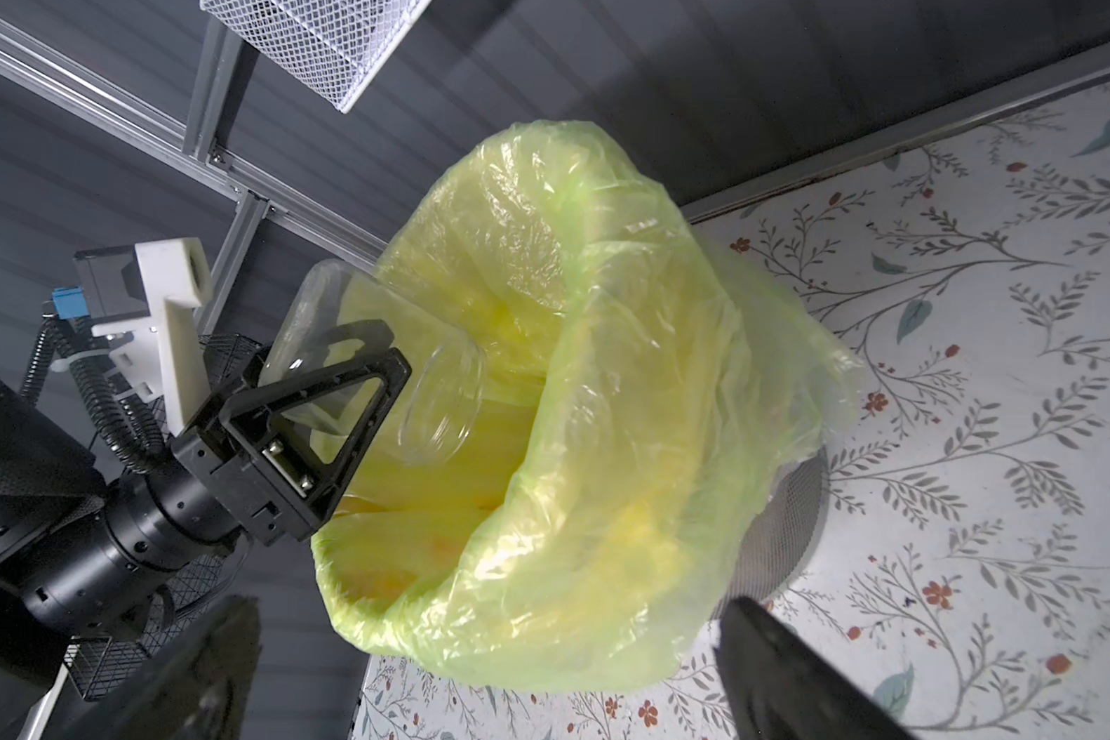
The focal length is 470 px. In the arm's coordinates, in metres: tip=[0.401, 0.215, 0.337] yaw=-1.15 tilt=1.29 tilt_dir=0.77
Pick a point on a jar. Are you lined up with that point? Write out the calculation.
Jar: pixel (443, 399)
Where the gripper would land if lowered straight down: (937, 709)
Gap right in the picture ≈ -0.105 m
Gap up in the picture ≈ 0.124 m
Picture right, in the arm's axes = (cos(yaw), sin(yaw)) = (cos(-1.15), sin(-1.15)) = (0.408, -0.913)
Picture up, in the arm's axes = (-sin(yaw), cos(yaw)) = (0.913, 0.408)
Move = gap right × picture right + gap up × picture up = -0.105 × (0.408, -0.913) + 0.124 × (0.913, 0.408) = (0.070, 0.146) m
Goal = tip + move = (0.401, 0.215) + (0.070, 0.146) = (0.471, 0.361) m
Distance to move = √(0.070² + 0.146²) = 0.162 m
Lined up (within 0.02 m)? 0.162 ≥ 0.02, so no
